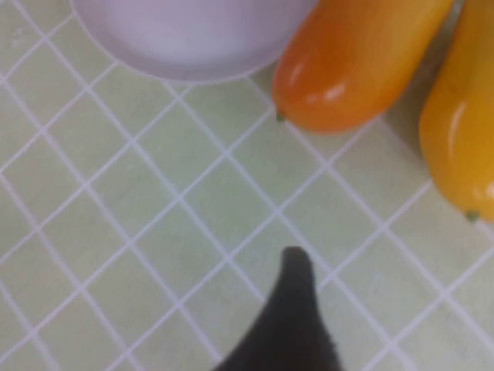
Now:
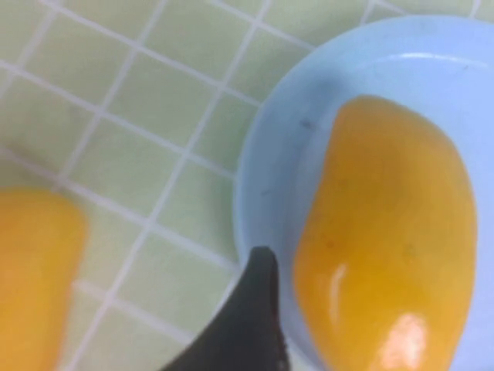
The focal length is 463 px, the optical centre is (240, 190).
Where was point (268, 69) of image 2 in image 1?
out of view
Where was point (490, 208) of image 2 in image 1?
out of view
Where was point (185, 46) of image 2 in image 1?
out of view
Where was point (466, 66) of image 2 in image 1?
out of view
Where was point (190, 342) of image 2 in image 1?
on the gripper
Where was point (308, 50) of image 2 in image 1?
out of view
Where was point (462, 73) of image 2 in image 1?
out of view
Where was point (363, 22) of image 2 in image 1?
out of view
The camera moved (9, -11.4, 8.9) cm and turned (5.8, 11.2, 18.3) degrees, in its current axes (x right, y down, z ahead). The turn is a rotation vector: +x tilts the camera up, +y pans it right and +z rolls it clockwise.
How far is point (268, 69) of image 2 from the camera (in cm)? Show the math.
Same point in image 1: out of view, so can't triangulate
Depth ~ 23.6 cm
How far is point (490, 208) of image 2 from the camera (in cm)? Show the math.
Same point in image 1: out of view, so can't triangulate
Depth ~ 21.8 cm
